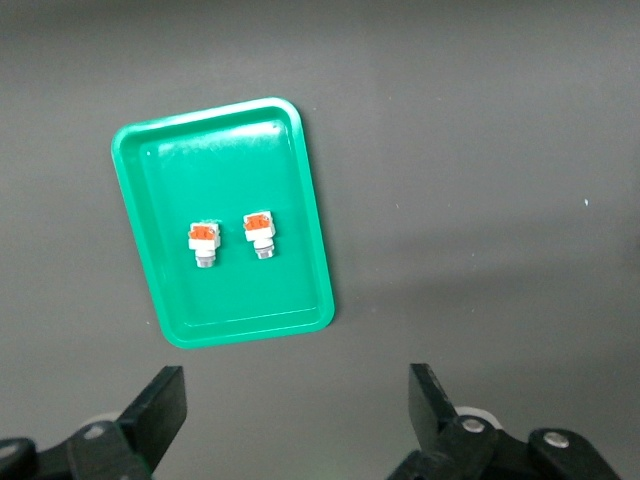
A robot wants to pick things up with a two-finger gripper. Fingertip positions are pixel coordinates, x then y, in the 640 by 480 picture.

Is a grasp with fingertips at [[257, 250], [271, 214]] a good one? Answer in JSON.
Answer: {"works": false, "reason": "too_narrow"}

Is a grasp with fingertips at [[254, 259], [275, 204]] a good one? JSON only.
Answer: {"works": true}

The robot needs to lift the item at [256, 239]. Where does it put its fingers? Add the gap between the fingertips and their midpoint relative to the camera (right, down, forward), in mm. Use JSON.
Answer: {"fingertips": [[244, 237], [283, 230]], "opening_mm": 59, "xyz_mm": [-86, -15, 563]}

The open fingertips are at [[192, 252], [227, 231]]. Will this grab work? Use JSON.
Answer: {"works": true}

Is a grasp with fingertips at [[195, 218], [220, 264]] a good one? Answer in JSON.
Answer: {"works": true}

